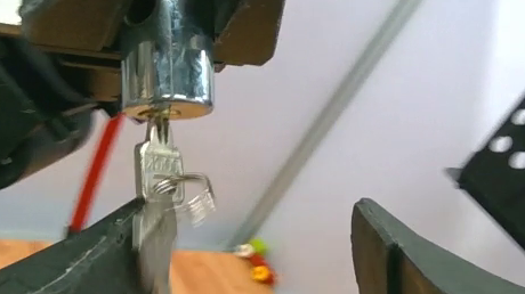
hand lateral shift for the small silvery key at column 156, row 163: left: 2.3 cm
